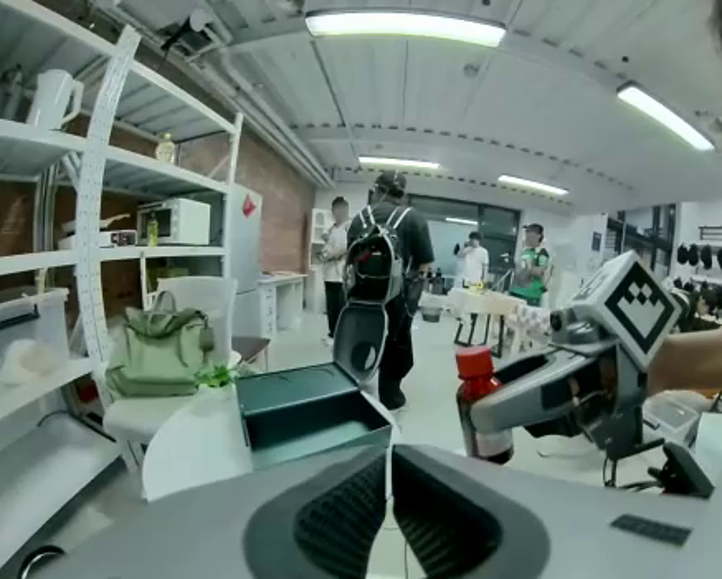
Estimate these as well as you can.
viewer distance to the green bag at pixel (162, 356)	89 centimeters.
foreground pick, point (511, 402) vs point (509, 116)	Point (511, 402).
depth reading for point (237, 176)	260 centimeters.
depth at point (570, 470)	94 centimeters.
